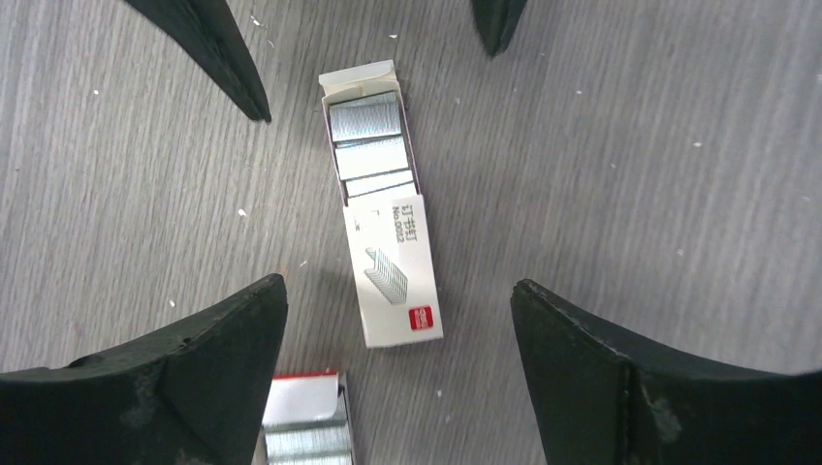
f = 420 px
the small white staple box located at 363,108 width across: 3.0 centimeters
